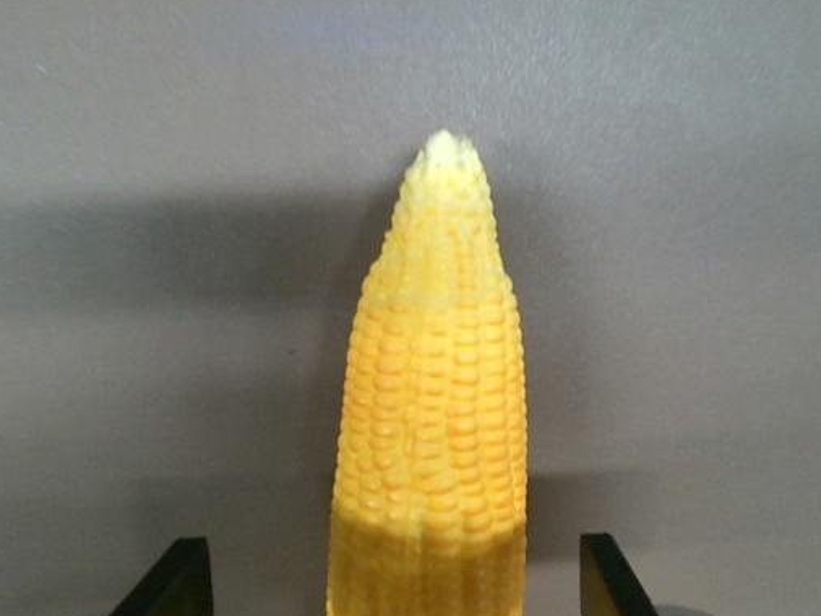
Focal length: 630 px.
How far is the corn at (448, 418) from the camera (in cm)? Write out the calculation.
Physical span ≈ 4.0 cm
Edge pixels: (343, 415), (525, 421)
Span in pixels = √((525 − 343)² + (421 − 415)²) = 182 px
Distance from the camera = focal length × physical span ÷ span in pixels = 630 × 4.0 ÷ 182 = 13.8 cm
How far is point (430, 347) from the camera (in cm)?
12.9
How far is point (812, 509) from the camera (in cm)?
17.0
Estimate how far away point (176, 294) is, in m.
0.152
